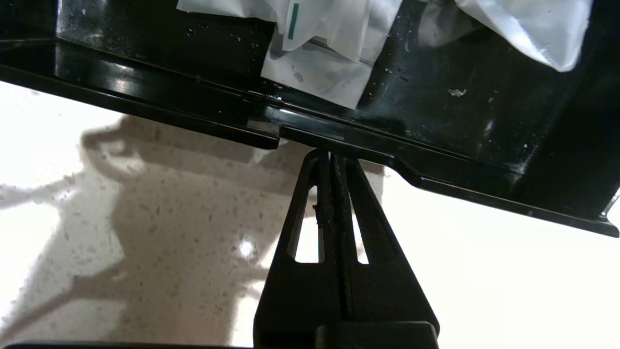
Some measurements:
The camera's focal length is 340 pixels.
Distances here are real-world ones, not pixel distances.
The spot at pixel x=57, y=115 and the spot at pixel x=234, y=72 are 7.5 cm apart.
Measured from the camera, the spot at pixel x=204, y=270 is 17.3 cm away.
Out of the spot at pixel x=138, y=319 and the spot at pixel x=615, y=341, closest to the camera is the spot at pixel x=138, y=319.
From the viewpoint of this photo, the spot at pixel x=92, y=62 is 11.3 cm away.
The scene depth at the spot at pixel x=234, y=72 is 13.1 cm.
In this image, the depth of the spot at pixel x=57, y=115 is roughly 13.4 cm.
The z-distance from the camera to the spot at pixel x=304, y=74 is 13.1 cm.
